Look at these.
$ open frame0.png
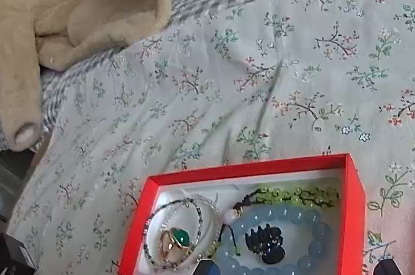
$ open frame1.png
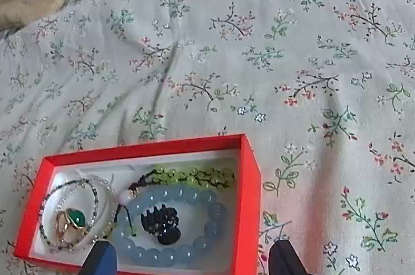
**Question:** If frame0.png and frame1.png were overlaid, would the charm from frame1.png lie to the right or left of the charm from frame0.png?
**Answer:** left

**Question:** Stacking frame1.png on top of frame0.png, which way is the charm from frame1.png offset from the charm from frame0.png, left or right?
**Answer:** left

